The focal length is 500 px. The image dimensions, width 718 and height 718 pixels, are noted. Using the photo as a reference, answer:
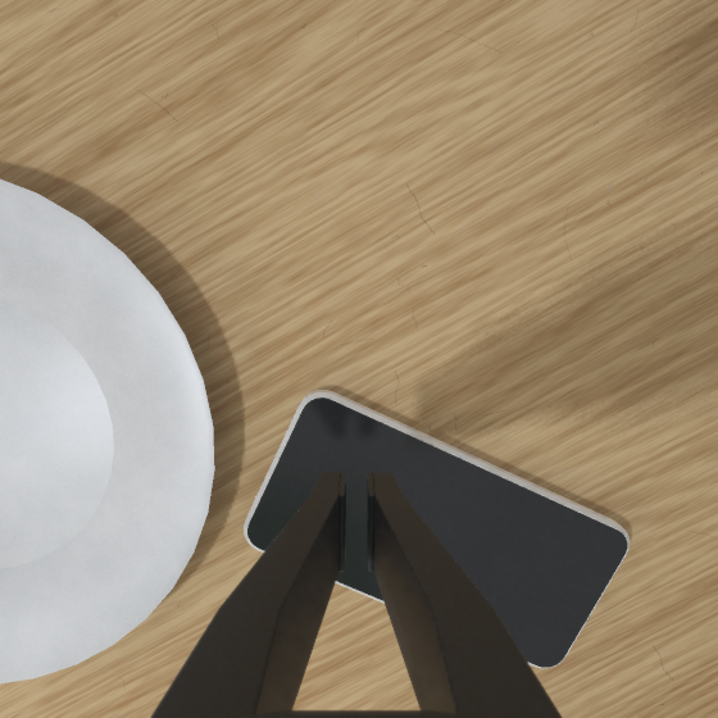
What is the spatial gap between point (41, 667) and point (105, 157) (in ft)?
0.702

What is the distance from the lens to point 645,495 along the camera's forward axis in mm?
222

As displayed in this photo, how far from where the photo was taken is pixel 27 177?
195 millimetres

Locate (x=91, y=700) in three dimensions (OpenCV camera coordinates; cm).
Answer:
(-12.5, 16.0, 23.2)

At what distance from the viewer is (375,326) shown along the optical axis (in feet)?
0.681

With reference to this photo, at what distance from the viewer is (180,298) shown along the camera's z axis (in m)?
0.204

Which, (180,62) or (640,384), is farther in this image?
(640,384)

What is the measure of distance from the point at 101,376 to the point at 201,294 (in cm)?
5.3

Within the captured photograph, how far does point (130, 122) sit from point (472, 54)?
0.136 m

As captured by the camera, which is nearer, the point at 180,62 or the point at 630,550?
the point at 180,62

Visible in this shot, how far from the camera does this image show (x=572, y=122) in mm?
197

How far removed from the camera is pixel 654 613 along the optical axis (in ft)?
0.759

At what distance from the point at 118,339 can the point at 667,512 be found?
0.812 feet

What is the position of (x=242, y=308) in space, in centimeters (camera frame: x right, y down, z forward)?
(-4.8, -2.1, 20.5)

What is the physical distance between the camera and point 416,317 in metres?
0.207

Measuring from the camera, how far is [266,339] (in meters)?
0.207
